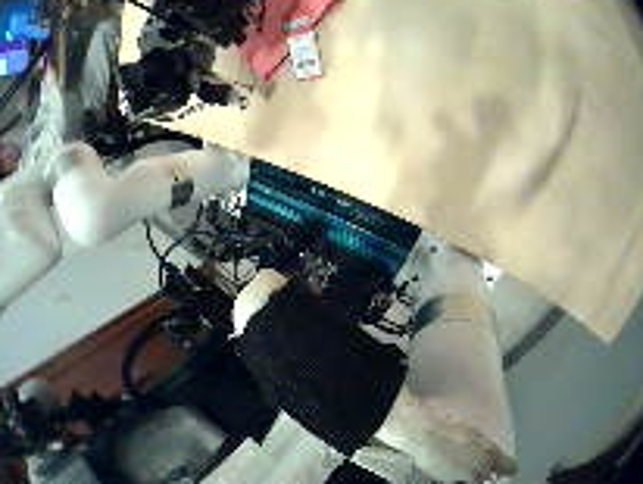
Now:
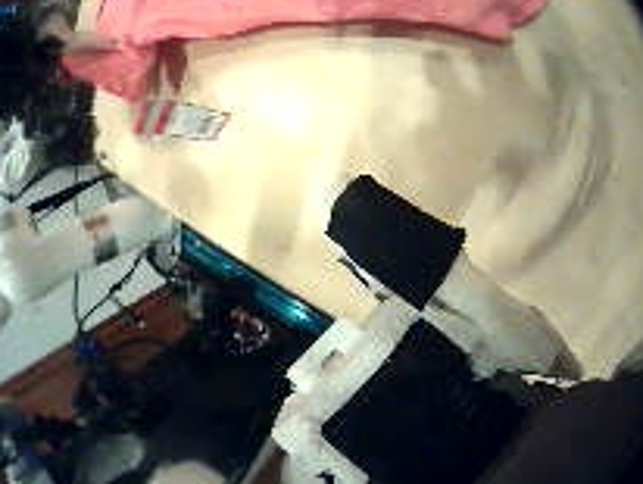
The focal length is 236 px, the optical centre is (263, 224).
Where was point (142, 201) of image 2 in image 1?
[215, 153]
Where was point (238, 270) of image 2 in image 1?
[311, 211]
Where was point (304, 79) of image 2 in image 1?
[389, 26]
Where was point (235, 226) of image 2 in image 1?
[325, 153]
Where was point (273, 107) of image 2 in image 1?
[364, 46]
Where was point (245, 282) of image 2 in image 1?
[317, 223]
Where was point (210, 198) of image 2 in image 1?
[299, 130]
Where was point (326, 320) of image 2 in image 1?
[402, 246]
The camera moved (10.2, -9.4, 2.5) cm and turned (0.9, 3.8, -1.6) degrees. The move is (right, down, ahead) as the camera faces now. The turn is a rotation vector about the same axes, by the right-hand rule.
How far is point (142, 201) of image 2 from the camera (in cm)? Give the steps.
Match in image 1: (215, 153)
Lens distortion: too large to triangulate
Depth: about 41.1 cm
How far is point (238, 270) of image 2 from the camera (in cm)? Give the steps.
Match in image 1: (311, 211)
Lens distortion: small
Without the rotation = (311, 211) rotated by (-0.9, -3.8, 1.6) degrees = (295, 216)
Shift in x = 295 - 238 = 57 px
Pixels from centre = 295 - 263 = 32 px
Depth = (focal length * move right - pixels from centre * move ahead) / shift = (236 * 10.2 - 32 * 2.5) / 57 = (2407.2 - 80) / 57 = 2327.2 / 57 = 40.8 cm
